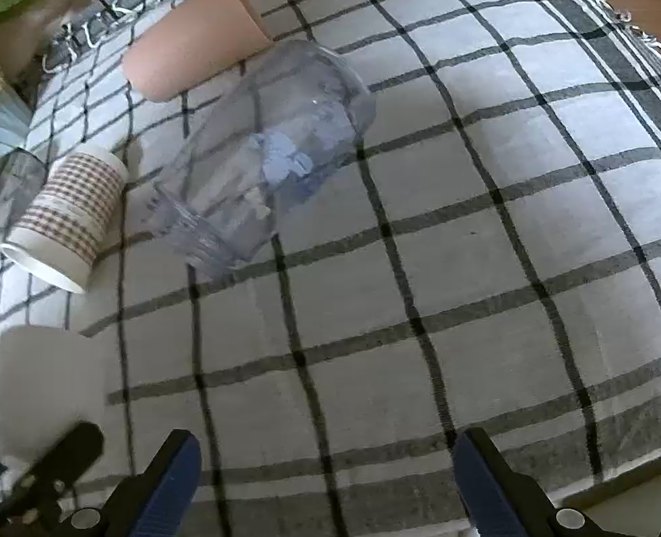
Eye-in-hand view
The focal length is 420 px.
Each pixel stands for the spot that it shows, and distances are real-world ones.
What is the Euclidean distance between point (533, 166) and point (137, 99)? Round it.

The distance separating point (533, 166) and point (137, 99) is roughly 0.34 m.

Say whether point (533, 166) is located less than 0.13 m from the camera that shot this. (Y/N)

N

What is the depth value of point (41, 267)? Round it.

From where the picture was taken, point (41, 267) is about 0.25 m away.

